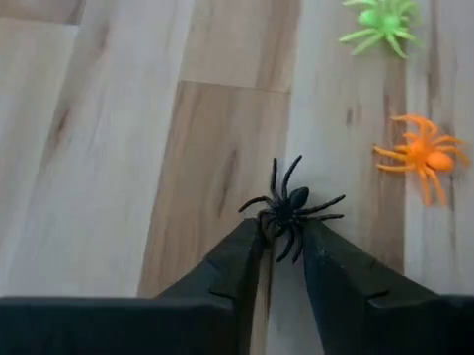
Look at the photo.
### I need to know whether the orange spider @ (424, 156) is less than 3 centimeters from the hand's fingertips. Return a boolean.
False

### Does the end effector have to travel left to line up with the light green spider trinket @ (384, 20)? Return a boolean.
False

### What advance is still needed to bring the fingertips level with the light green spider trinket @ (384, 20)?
The light green spider trinket @ (384, 20) is 2.0 centimeters ahead.

